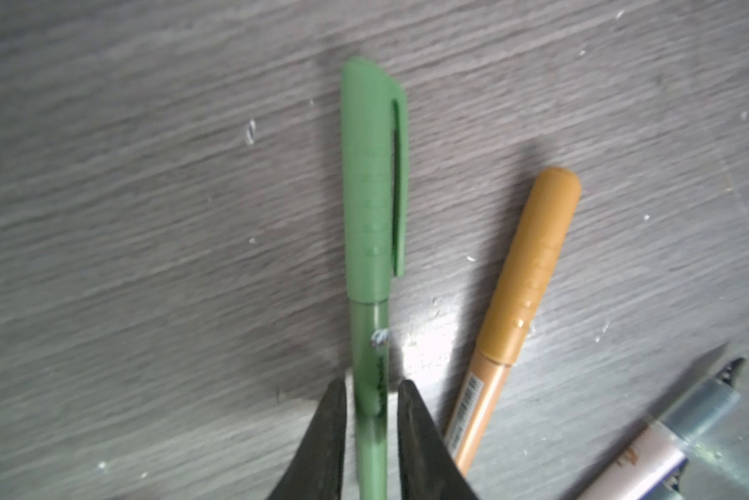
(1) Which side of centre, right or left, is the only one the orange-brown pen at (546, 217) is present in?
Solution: Right
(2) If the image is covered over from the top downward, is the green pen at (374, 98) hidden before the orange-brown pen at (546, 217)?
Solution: Yes
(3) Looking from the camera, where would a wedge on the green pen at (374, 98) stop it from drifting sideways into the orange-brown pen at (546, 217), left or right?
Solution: Right
